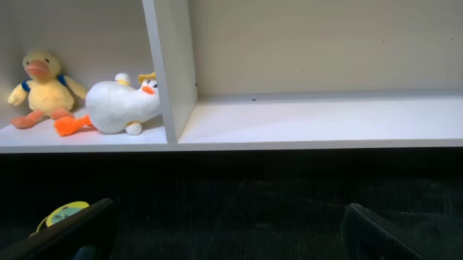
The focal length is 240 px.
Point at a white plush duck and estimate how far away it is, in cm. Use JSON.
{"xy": [119, 105], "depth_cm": 32.3}
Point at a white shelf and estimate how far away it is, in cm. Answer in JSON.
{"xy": [304, 118], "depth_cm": 37.5}
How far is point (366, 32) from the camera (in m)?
0.427
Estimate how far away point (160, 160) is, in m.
0.388
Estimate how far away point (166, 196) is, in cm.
33.8
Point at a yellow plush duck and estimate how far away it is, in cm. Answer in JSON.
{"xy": [40, 91], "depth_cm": 39.7}
